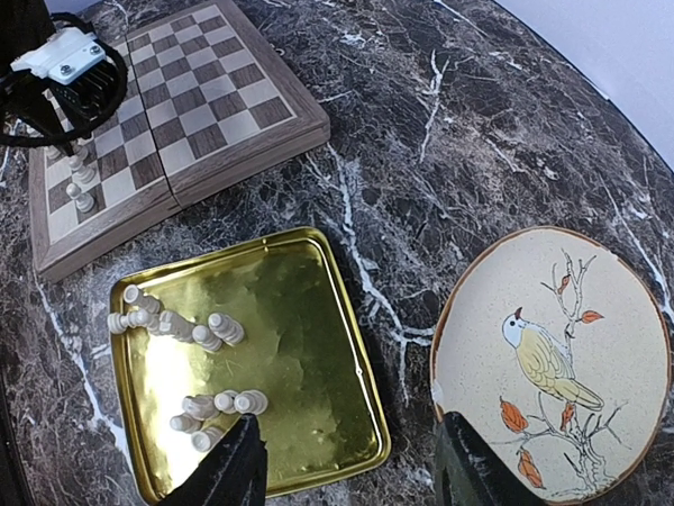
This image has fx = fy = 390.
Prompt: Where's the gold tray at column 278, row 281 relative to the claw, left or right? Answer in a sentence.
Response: Relative to the gripper, the gold tray is on the left.

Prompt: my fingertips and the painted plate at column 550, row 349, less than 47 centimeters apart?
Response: Yes

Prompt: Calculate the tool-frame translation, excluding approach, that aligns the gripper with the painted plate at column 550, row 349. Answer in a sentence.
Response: The in-plane displacement from the gripper axis to the painted plate at column 550, row 349 amounts to 14.3 centimeters to the right and 8.9 centimeters down.

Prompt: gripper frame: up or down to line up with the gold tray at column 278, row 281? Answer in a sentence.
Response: To aim directly at the gold tray at column 278, row 281, the end effector must shift, in its own frame, down.

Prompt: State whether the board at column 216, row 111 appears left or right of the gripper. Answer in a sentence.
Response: To line up with the board at column 216, row 111, the gripper must shift left.

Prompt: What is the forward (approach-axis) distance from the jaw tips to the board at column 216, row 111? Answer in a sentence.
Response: Moving straight along its axis, the tool tip reaches the level of the board at column 216, row 111 after 27.3 centimeters.

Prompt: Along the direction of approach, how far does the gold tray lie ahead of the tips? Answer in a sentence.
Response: For the fingertips to be even with the gold tray, the arm must advance 16.9 centimeters.

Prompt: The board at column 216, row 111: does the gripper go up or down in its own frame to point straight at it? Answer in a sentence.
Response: In the gripper frame, pointing straight at the board at column 216, row 111 requires the gripper to move up.

